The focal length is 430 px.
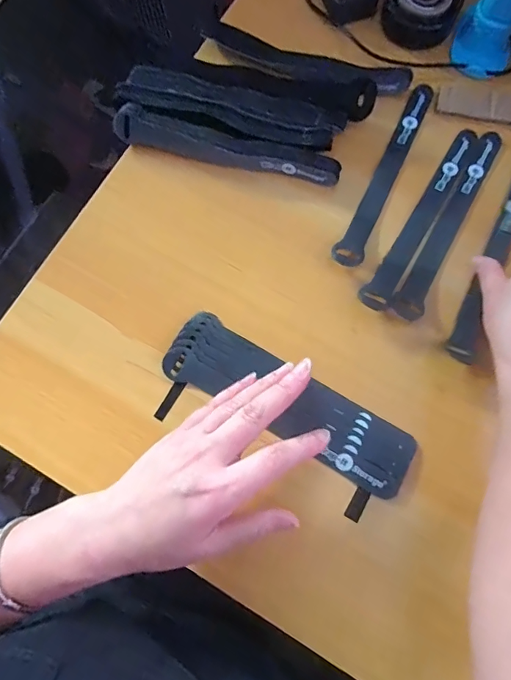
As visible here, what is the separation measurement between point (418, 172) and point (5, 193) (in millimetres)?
663

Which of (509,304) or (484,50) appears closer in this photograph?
(509,304)

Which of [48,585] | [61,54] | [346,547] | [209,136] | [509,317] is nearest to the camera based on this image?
[48,585]

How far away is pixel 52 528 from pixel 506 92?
0.53 metres

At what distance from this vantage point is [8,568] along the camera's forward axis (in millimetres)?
258

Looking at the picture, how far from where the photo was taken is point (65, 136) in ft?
2.44

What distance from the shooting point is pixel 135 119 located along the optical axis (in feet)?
1.23

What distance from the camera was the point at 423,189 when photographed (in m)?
0.38

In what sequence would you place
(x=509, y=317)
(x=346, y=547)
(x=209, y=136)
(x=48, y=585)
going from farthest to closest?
(x=209, y=136), (x=346, y=547), (x=509, y=317), (x=48, y=585)

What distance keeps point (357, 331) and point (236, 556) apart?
0.624ft

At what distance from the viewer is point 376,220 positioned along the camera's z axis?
37.2 centimetres

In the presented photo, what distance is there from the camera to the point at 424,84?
0.41 m

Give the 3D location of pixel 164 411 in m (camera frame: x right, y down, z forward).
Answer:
(-0.070, 0.055, 0.343)

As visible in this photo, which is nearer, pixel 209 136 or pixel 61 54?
pixel 209 136

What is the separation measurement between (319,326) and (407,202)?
0.14 m

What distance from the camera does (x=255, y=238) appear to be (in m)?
0.39

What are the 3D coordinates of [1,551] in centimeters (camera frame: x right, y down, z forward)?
(-14.8, 12.3, 26.3)

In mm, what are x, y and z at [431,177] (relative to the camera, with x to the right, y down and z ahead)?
(160, -148, 382)

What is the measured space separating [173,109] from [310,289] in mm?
198

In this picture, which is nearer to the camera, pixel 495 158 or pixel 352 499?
pixel 352 499

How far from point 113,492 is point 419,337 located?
0.825 ft

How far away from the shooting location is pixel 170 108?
374mm

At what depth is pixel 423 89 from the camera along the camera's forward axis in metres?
0.40
